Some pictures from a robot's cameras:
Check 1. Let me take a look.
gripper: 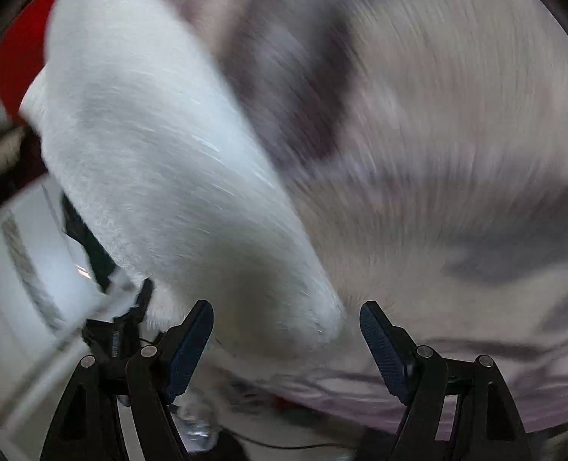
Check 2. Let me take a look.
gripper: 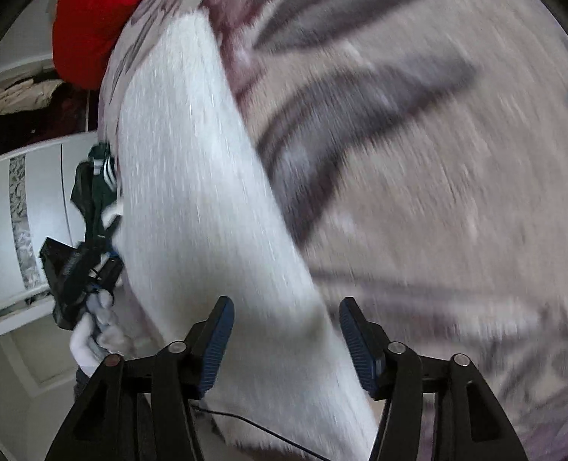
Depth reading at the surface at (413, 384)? Roughly 0.053 metres from the viewpoint.
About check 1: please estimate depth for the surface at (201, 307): About 0.101 metres from the camera.
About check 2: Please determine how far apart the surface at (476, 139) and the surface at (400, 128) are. Around 0.051 metres, point to point.
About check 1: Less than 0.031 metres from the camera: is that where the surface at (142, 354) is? No.
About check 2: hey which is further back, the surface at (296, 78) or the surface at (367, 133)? The surface at (296, 78), it's more distant.
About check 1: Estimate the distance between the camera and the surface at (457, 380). The depth is 0.053 metres.
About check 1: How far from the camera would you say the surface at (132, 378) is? Depth: 0.054 metres.
